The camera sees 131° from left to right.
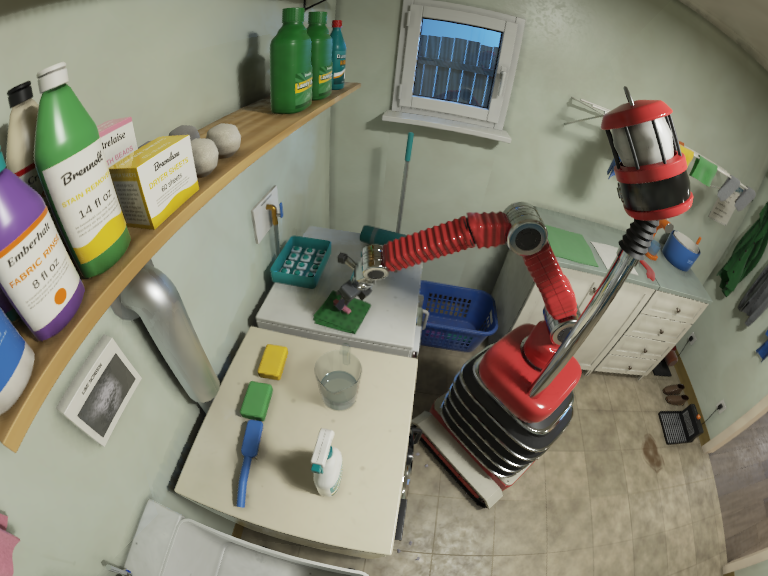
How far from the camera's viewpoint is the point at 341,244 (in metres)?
1.448

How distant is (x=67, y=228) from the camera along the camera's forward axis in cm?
22.5

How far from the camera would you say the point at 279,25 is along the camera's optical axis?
2.792ft

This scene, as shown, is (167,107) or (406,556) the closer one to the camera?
(167,107)

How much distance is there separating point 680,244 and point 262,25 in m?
2.402

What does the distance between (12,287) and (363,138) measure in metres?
1.812

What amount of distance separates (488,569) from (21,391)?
1.787 m

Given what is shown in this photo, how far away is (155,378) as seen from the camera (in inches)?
25.92

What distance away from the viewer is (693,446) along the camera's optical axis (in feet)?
5.051

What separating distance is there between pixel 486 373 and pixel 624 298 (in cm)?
109.2

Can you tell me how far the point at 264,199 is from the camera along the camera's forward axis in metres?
1.113

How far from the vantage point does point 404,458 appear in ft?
2.608

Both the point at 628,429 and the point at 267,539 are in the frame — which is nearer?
the point at 267,539

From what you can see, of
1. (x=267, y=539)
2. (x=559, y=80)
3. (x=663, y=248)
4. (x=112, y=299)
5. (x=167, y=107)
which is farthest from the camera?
(x=663, y=248)

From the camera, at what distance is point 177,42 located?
1.563ft

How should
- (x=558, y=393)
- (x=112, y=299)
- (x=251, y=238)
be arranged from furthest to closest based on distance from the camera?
(x=251, y=238) > (x=558, y=393) > (x=112, y=299)

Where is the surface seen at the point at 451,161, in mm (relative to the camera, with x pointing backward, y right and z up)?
(-1765, 380, 711)

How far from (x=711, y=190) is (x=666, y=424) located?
170.0 centimetres

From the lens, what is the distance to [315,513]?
664 mm

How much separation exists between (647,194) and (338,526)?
0.956 metres

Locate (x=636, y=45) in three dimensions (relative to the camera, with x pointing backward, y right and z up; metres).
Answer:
(-1.063, 1.325, 1.273)

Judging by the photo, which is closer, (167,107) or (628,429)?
(167,107)

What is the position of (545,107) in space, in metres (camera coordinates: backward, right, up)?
(-1.448, 0.853, 0.954)
